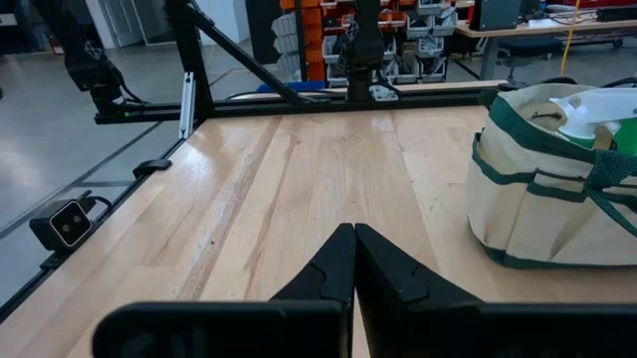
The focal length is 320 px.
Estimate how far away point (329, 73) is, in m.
2.30
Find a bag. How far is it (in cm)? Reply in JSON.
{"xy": [551, 189], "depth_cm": 25.2}
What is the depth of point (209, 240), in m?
0.39
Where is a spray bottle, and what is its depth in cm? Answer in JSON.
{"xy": [602, 105], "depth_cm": 26.0}
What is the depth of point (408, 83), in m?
2.26
